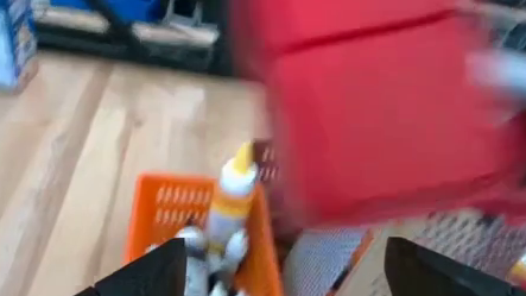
Shifting the yellow squeeze bottle located at (x=228, y=209) which way, left or right in the camera view, would widen the horizontal gap between it and the lid located at (x=400, y=83)? Answer in JSON.
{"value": "left"}
If the photo is revealed on screen with a downward wipe, which of the lid located at (x=400, y=83) or the yellow squeeze bottle located at (x=228, y=209) shows up first? Answer in JSON.
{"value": "the lid"}
If a depth image from this camera shows near things brighter, would the yellow squeeze bottle located at (x=228, y=209) appear brighter than the lid located at (x=400, y=83)? Answer in JSON.
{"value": "no"}
To make the yellow squeeze bottle located at (x=228, y=209) as far from the camera as the lid located at (x=400, y=83), which way would the yellow squeeze bottle located at (x=228, y=209) need to move, away from the camera or toward the camera? Answer in JSON.
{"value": "toward the camera"}
If the photo were flipped horizontally, which side would the orange basket located at (x=172, y=196) be on, left or right? Answer in JSON.
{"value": "right"}
